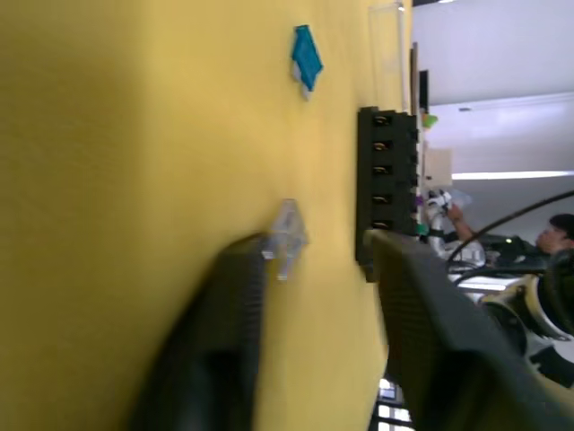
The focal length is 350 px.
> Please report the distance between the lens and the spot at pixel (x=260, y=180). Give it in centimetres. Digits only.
9.5
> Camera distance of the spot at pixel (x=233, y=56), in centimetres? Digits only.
8.5
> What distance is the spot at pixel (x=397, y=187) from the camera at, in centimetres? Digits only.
20.5
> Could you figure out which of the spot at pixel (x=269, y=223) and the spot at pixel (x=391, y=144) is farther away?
spot at pixel (x=391, y=144)
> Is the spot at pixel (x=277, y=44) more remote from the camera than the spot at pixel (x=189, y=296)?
Yes.
